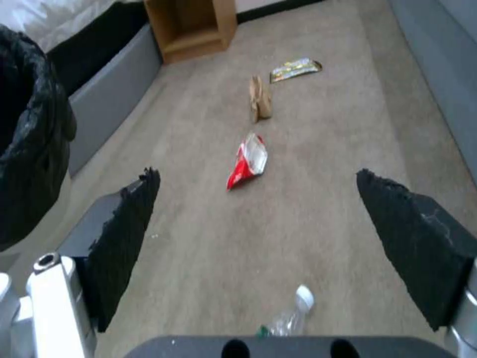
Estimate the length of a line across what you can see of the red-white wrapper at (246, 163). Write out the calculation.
Physical size ≈ 7.9 cm
Opposite edges: (236, 160), (264, 169)
Size in pixels = √((264 - 236)² + (169 - 160)²) = 29 px
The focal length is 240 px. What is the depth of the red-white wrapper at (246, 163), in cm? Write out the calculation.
Distance = focal length · physical size / size in pixels = 240 · 7.9 / 29 = 65.4 cm
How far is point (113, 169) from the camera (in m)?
0.914
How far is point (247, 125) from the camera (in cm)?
84.5
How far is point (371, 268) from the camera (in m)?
0.449
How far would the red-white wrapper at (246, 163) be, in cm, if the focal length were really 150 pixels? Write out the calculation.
Distance = focal length · physical size / size in pixels = 150 · 7.9 / 29 = 40.9 cm
